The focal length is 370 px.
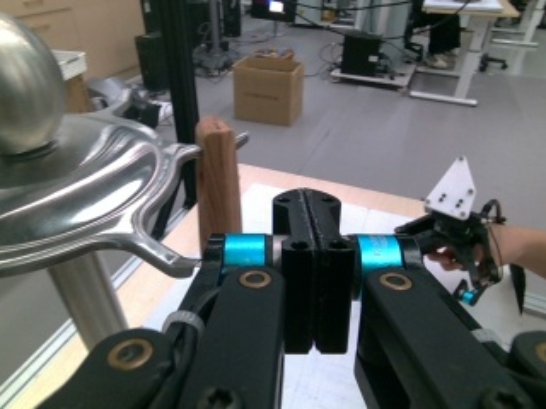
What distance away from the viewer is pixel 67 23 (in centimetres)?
260.1

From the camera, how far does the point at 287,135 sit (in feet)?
7.821

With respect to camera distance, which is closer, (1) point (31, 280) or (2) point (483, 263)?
(2) point (483, 263)

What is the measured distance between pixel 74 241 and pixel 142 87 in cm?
320.3

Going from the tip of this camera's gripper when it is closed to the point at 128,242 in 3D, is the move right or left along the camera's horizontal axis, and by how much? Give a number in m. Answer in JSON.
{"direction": "left", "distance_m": 0.045}

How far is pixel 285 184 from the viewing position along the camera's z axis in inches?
32.41

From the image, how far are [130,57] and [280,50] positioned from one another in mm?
1449

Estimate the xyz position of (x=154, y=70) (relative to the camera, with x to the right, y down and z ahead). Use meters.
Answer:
(-0.939, -1.060, 2.909)

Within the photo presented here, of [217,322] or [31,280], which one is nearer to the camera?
[217,322]

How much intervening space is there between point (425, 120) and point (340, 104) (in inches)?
24.36

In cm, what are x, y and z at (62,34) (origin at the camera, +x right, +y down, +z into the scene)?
(-149.6, -120.4, 258.6)

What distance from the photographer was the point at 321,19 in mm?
4581

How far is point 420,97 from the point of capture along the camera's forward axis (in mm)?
2939

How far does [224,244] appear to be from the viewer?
0.090 metres

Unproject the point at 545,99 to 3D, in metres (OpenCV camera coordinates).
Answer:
(2.179, -0.841, 2.972)

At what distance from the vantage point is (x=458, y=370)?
5.1 cm

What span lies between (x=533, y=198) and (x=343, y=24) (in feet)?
11.335

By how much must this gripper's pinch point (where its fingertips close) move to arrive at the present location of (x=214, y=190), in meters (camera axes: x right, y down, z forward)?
(-0.030, -0.013, 0.027)

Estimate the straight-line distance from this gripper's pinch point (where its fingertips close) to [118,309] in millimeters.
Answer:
85

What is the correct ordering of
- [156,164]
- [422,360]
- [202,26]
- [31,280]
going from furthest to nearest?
1. [202,26]
2. [31,280]
3. [156,164]
4. [422,360]

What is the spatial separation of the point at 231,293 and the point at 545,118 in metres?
3.316

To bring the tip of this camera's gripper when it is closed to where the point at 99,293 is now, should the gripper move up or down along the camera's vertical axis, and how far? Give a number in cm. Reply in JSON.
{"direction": "down", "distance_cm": 2.6}

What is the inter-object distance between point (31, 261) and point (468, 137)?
2.696 m

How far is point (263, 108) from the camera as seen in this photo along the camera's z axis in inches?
97.90

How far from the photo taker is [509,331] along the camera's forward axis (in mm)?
523

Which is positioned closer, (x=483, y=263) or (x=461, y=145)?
(x=483, y=263)

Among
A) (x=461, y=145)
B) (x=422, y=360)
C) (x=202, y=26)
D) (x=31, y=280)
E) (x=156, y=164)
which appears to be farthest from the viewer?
(x=202, y=26)
